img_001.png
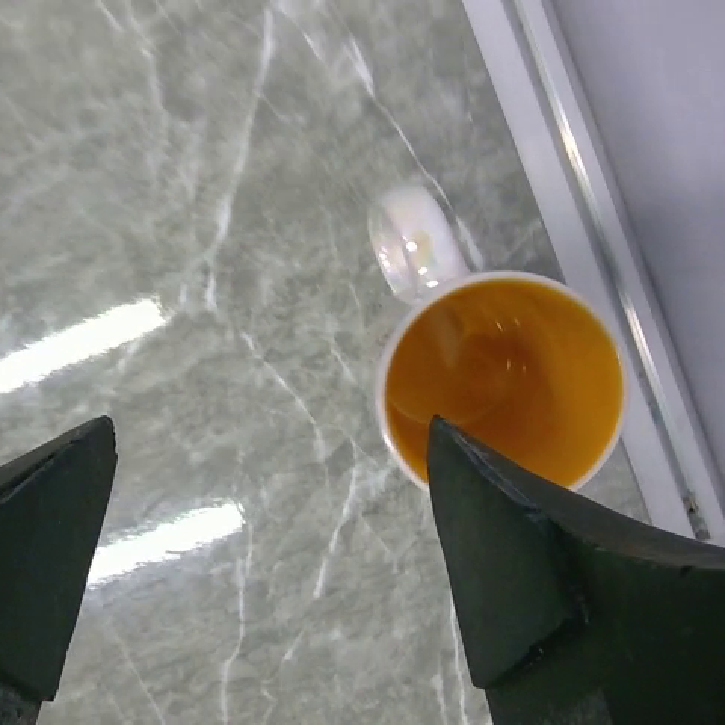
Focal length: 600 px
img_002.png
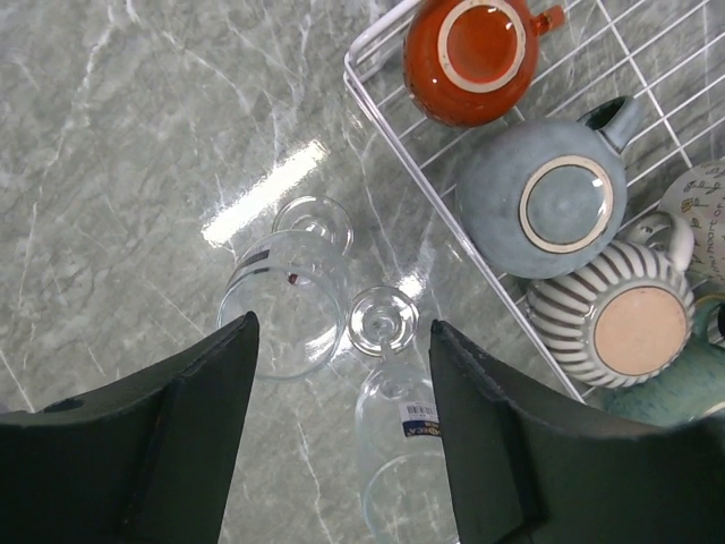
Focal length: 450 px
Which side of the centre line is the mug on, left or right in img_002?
right
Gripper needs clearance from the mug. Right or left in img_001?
left
